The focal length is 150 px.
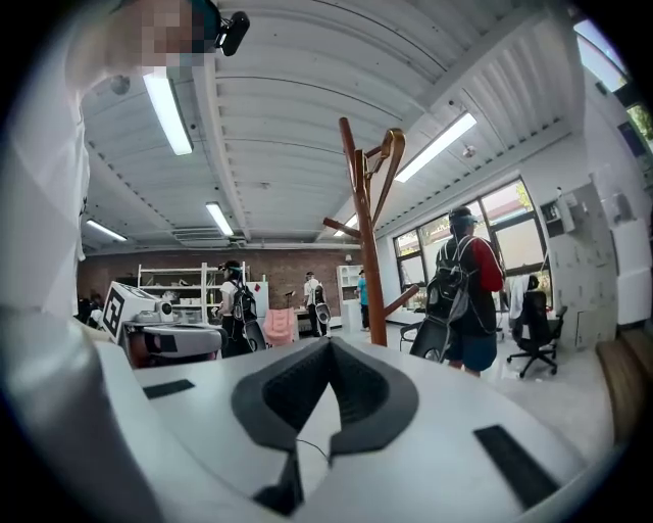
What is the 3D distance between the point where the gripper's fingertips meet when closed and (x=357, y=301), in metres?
4.378

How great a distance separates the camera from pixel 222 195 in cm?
225.3

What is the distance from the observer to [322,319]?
3.410 m

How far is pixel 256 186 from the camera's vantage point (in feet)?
7.296

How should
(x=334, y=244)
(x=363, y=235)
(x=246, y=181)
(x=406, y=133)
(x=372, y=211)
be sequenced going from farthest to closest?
(x=334, y=244), (x=372, y=211), (x=246, y=181), (x=406, y=133), (x=363, y=235)

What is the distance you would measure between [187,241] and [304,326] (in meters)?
3.895

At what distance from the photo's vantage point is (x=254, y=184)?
7.127 feet

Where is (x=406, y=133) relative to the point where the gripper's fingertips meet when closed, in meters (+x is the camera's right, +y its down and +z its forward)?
(0.817, -1.421, 1.146)

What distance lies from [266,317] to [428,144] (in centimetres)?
389.6

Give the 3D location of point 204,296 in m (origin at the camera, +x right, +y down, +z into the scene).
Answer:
(-2.915, 0.803, 2.955)

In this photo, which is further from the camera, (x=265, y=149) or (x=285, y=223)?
(x=285, y=223)

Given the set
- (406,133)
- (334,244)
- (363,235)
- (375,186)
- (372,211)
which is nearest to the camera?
(363,235)

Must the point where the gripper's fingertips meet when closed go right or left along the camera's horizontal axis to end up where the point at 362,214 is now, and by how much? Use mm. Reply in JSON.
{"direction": "right", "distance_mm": 81}

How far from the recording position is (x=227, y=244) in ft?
12.290

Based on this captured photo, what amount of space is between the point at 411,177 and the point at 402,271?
2782mm

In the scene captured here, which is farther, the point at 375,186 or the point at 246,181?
the point at 375,186

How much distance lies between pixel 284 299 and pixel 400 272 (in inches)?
136.37

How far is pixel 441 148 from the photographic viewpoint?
1.211m

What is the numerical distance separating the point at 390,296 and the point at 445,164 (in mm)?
3641

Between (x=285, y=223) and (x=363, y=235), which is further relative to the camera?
(x=285, y=223)

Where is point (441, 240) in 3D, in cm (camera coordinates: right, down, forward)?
(256.7, -49.9, 309.9)

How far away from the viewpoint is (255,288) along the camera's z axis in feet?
11.020

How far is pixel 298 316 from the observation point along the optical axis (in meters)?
4.137

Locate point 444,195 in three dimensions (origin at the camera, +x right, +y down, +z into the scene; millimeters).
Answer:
(2349, -1370, 2604)

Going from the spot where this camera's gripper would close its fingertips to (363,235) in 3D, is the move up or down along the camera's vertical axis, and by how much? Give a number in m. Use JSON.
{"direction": "up", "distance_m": 0.111}

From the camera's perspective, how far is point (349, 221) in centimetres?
305.2

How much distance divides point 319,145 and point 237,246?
11.375 feet
